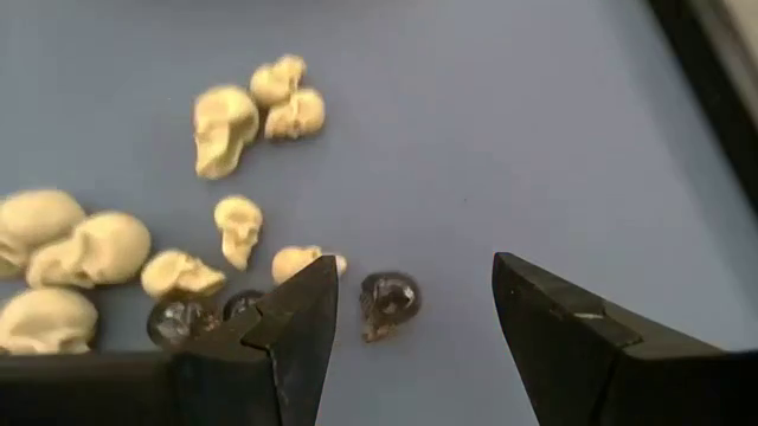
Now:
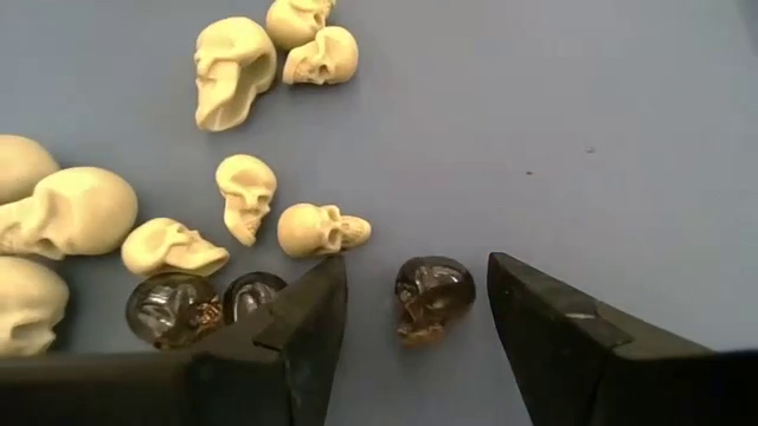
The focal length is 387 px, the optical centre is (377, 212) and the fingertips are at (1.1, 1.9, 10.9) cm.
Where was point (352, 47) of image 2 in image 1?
[320, 106]
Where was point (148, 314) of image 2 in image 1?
[166, 327]
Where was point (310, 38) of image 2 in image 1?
[286, 99]
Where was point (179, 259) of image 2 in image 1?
[187, 283]
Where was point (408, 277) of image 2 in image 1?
[368, 288]
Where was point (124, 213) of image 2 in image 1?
[142, 248]
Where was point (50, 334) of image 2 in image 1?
[85, 348]
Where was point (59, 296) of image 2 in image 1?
[91, 318]
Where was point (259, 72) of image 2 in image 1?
[246, 129]
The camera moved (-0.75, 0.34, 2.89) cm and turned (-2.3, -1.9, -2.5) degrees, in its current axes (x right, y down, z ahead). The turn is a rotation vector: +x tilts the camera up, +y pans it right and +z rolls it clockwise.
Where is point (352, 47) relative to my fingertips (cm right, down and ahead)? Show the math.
In image 1: (320, 106)
Lens distortion: small
With the camera's turn undone = (320, 106) rotated by (2.3, 1.9, 2.5) degrees = (337, 87)
Shift in y = 87 - 47 = 40 px
Pixels from centre = 87 - 212 = -125 px
Depth = (focal length × move down - pixels from centre × move ahead) / shift = (387 × 0.34 - (-125) × 2.89) / 40 = (131.58 - (-361.25)) / 40 = 492.83 / 40 = 12.3 cm
Right of the camera = (x - centre x) × depth / focal length = (352 - 377) × 12.3 / 387 = -0.8 cm
Down from the camera = (y - centre y) × depth / focal length = (47 - 212) × 12.3 / 387 = -5.2 cm
From the fingertips = (right, down, depth) - fingertips = (-0.8, -5.2, 12.3) - (1.1, 1.9, 10.9) = (-1.9, -7.1, 1.4) cm
Between the fingers? no
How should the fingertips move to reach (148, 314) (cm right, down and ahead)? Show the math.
In image 1: (166, 327)
Lens distortion: small
With the camera's turn undone = (166, 327) rotated by (2.3, 1.9, 2.5) degrees = (180, 300)
Shift in x = 180 - 148 = 32 px
Pixels from centre = 180 - 377 = -197 px
Depth = (focal length × move right - pixels from centre × move ahead) / shift = (387 × (-0.75) - (-197) × 2.89) / 32 = (-290.25 - (-569.33)) / 32 = 279.08 / 32 = 8.7 cm
Right of the camera = (x - centre x) × depth / focal length = (148 - 377) × 8.7 / 387 = -5.1 cm
Down from the camera = (y - centre y) × depth / focal length = (314 - 212) × 8.7 / 387 = 2.3 cm
From the fingertips = (right, down, depth) - fingertips = (-5.1, 2.3, 8.7) - (1.1, 1.9, 10.9) = (-6.2, 0.4, -2.2) cm
Between the fingers? no
